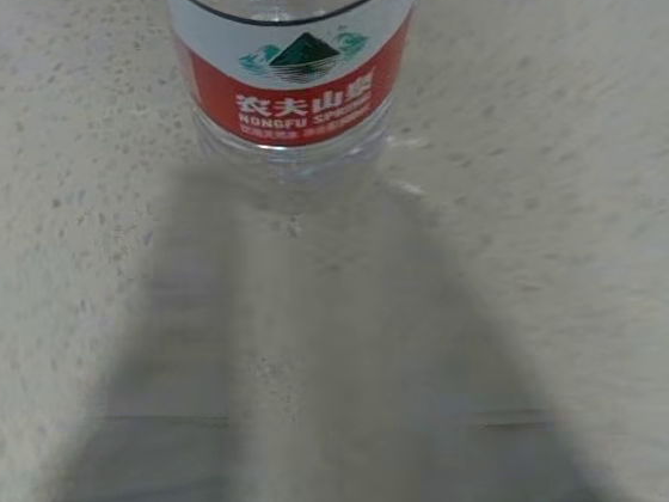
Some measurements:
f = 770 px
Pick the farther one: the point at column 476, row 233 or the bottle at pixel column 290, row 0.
point at column 476, row 233
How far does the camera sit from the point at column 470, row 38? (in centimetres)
28.5
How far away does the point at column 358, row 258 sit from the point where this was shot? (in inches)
10.2
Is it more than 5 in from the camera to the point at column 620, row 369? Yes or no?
Yes
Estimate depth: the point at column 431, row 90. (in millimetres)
279
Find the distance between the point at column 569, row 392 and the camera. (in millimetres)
251
